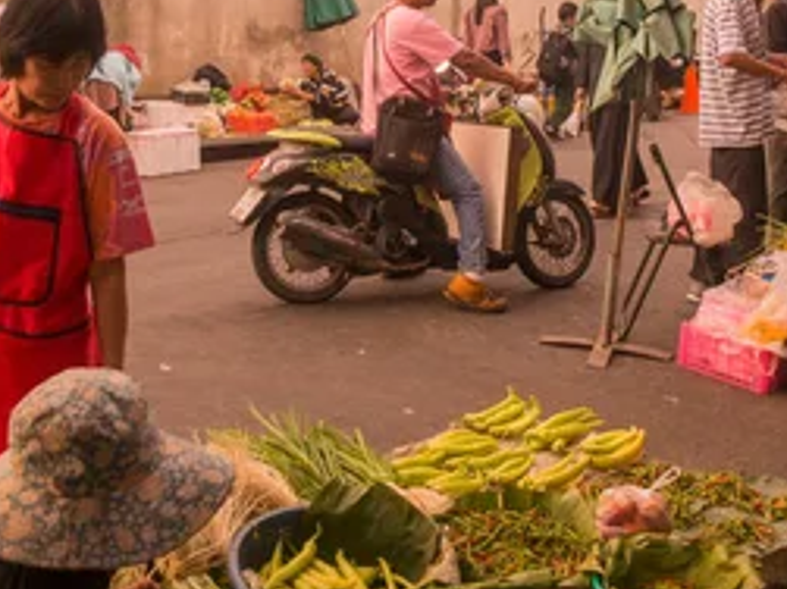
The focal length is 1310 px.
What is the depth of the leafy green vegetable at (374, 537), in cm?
306.1
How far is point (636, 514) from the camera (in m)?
3.16
